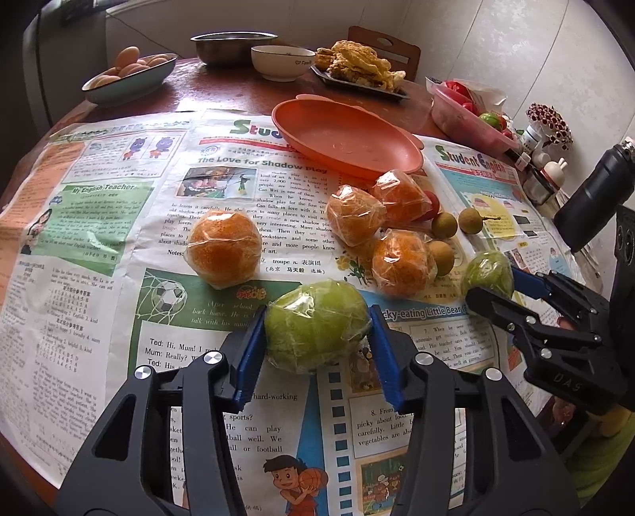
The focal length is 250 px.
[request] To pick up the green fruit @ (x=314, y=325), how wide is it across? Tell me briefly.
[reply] For the green fruit @ (x=314, y=325), the width is 0.047 metres.
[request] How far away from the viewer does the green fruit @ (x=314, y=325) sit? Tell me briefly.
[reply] The green fruit @ (x=314, y=325) has a depth from the camera of 0.093 metres.
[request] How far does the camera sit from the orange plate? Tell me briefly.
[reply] The distance from the camera to the orange plate is 0.250 metres.
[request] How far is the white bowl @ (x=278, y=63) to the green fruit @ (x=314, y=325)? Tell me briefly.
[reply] The distance from the white bowl @ (x=278, y=63) to the green fruit @ (x=314, y=325) is 0.396 metres.
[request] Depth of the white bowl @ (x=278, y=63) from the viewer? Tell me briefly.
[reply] The camera is separated from the white bowl @ (x=278, y=63) by 0.301 metres.
